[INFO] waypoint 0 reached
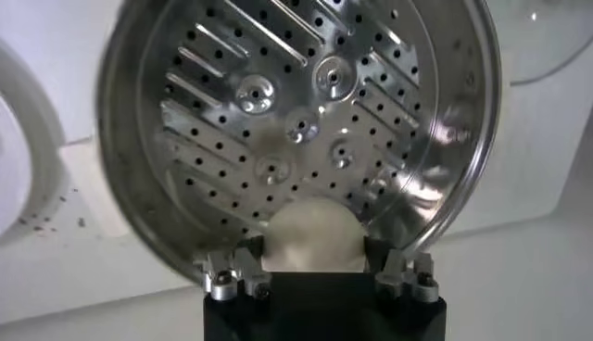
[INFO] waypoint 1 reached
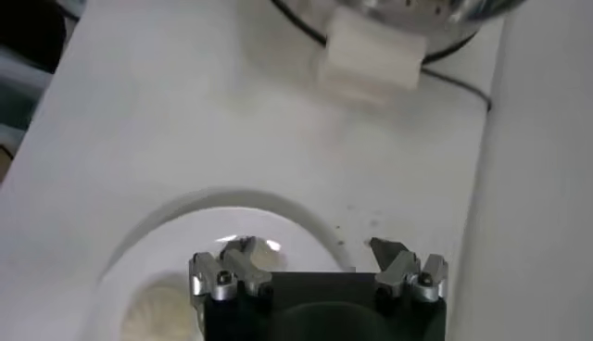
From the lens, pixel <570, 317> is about 310 mm away.
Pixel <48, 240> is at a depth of 343 mm.
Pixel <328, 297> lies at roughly 143 mm from the camera.
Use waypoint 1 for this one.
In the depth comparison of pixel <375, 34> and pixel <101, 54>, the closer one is pixel <375, 34>.
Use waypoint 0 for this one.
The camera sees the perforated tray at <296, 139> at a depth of 294 mm.
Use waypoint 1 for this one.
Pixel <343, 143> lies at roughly 437 mm from the camera.
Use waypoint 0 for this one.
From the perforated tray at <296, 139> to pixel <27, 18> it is 322 mm.
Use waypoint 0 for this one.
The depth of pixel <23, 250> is 432 mm.
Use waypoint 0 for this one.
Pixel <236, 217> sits 317 mm from the camera.
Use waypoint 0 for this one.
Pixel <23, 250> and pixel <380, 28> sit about 545 mm from each other.
